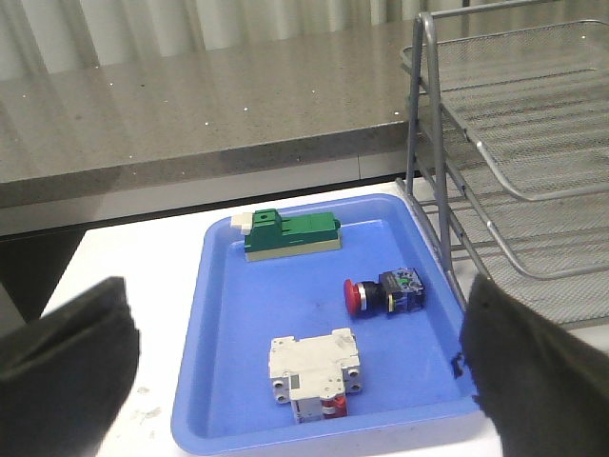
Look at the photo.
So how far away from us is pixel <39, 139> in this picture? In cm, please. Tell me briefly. The camera is separated from pixel <39, 139> by 79.0 cm.
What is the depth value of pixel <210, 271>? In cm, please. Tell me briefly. The distance from the camera to pixel <210, 271> is 54.0 cm.
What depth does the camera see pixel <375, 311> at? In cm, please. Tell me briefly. The z-distance from the camera to pixel <375, 311> is 48.1 cm.
